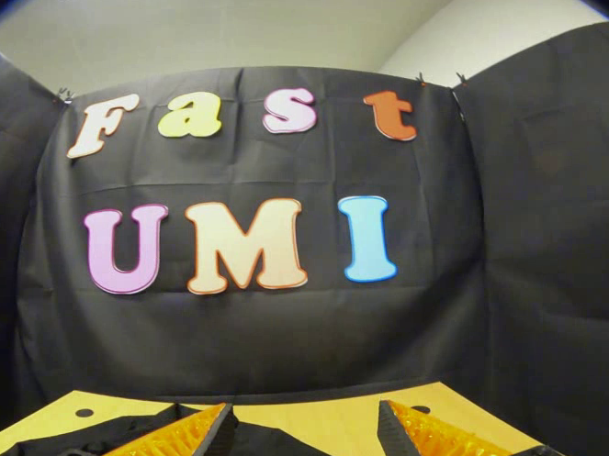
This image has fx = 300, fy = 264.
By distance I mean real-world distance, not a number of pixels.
> distance from the spot at [299, 195] to the spot at [437, 161]? Round it. Say it as you would aloud.
Fifty-four centimetres.
> Find the distance between the table at [354, 432] and the camera. Round it. Say it as you would aloud.
Forty-six centimetres.
> For this image, determine the depth of the spot at [484, 419]. Round it. Say it as you would aloud.
Forty-two centimetres.
> Work out how far the spot at [117, 304] is from the table at [354, 432]. Round it. Say it as you would aloud.
Seventy-five centimetres.
> Could you tell me how far apart the spot at [255, 125] and the spot at [484, 419] really are? Round it. Say it as you would aloud.
One hundred fifteen centimetres.
> which is deeper the spot at [243, 272] or the spot at [255, 125]
The spot at [255, 125].
> In this picture, how far from the camera is the spot at [117, 304]? Round it. Say it as you would aloud.
Seventy-four centimetres.
